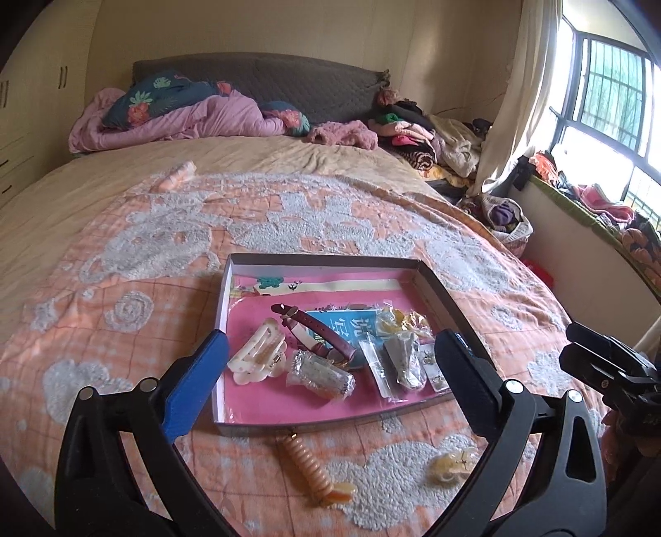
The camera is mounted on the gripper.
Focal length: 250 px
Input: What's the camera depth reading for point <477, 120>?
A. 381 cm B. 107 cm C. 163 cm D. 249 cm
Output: C.
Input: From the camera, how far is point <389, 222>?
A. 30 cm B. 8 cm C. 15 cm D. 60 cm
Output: D.
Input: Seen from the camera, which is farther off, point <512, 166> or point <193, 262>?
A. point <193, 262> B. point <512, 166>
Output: B.
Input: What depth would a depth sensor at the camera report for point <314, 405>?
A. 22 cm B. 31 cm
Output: A.
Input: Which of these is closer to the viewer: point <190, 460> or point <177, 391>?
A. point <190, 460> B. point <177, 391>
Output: B.
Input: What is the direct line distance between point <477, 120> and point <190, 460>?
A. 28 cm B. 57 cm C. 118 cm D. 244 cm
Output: D.
